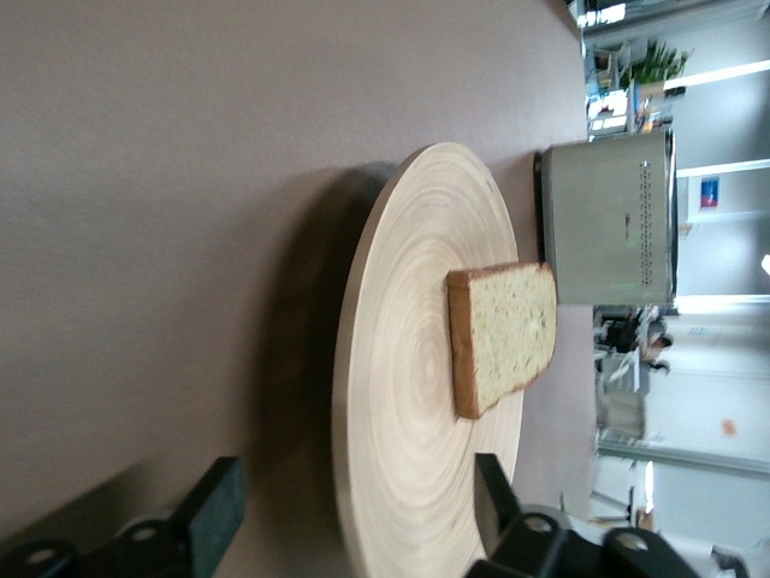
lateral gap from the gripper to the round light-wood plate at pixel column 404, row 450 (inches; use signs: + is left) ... -0.8
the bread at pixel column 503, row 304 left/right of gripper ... right
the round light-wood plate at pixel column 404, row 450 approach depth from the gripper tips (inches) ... 4.0
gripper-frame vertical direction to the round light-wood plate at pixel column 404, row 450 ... down
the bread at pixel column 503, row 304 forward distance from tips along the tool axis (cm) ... 20.1
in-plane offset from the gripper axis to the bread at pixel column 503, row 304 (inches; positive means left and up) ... [-3.9, 1.5]
